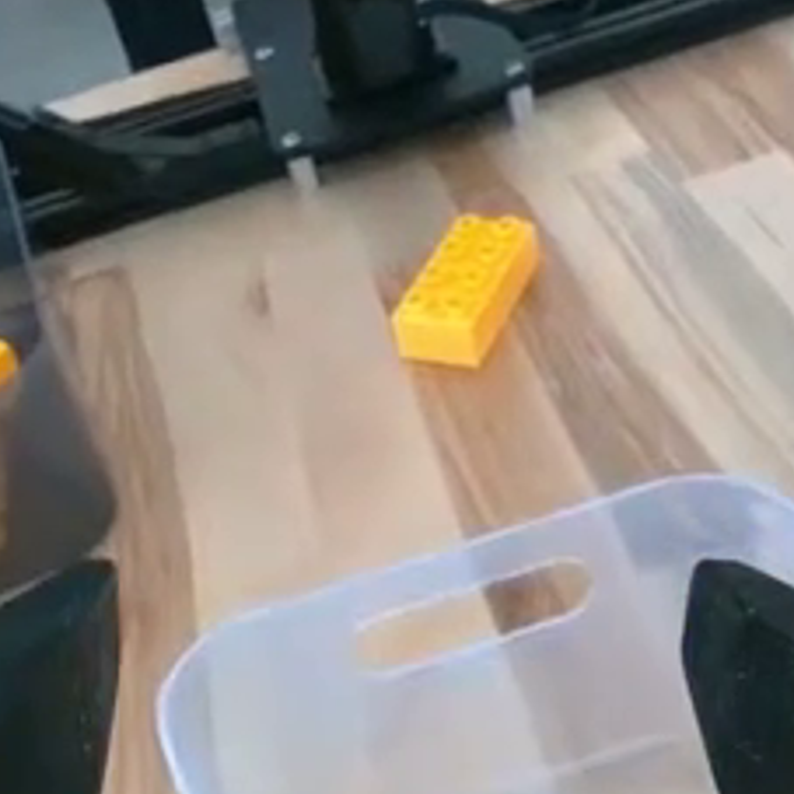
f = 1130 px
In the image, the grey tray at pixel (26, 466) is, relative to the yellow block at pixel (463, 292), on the left.
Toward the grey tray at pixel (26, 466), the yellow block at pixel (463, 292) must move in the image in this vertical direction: down.
